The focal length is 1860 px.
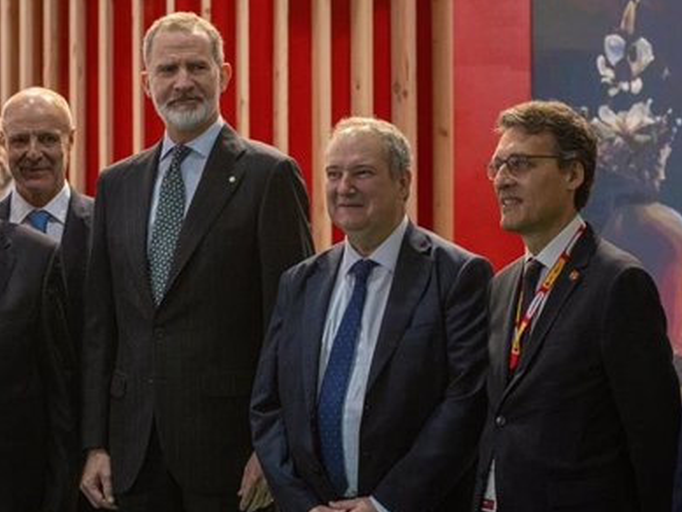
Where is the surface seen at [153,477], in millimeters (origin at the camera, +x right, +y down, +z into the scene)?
(-466, 552, 4611)

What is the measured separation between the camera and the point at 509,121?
14.4 feet

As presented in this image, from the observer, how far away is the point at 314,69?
6.75m

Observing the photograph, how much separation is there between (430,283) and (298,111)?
8.25ft

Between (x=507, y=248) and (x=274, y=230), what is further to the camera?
(x=507, y=248)

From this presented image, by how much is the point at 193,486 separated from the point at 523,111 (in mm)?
1224

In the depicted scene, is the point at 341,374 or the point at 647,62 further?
the point at 647,62

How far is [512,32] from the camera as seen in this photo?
5850mm

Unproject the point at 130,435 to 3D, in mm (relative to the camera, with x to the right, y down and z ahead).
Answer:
(-525, 449, 4625)

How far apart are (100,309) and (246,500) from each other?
0.63 meters

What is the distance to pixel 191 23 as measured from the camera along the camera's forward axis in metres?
4.67

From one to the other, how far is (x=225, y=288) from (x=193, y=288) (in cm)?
8

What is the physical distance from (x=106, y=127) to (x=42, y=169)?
1612 millimetres

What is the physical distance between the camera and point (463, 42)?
19.4 ft

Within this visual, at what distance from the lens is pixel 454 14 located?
234 inches

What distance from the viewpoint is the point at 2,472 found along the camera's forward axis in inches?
187

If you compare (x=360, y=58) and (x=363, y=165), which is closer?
(x=363, y=165)

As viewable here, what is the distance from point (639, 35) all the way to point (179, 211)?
178cm

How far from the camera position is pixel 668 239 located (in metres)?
5.71

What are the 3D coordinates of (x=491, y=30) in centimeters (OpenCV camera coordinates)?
(47, -71, 587)

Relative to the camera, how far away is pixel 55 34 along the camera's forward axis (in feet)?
23.3
